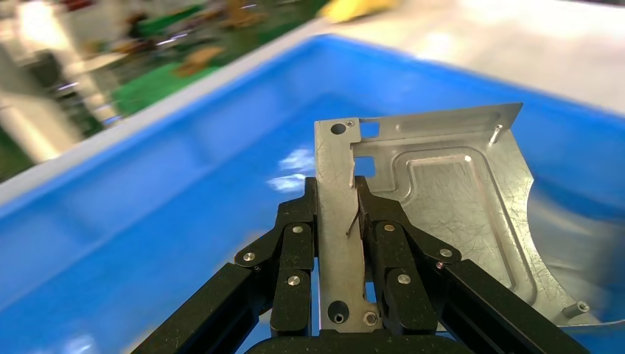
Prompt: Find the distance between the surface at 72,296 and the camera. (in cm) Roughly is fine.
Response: Close to 28 cm.

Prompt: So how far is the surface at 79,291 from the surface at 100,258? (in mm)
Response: 33 mm or so.

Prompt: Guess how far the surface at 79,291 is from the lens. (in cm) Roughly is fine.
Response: 28 cm from the camera.

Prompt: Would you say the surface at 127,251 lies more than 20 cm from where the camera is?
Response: yes

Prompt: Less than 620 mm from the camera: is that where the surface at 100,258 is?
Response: yes

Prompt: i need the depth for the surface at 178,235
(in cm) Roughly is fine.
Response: Its depth is about 31 cm.

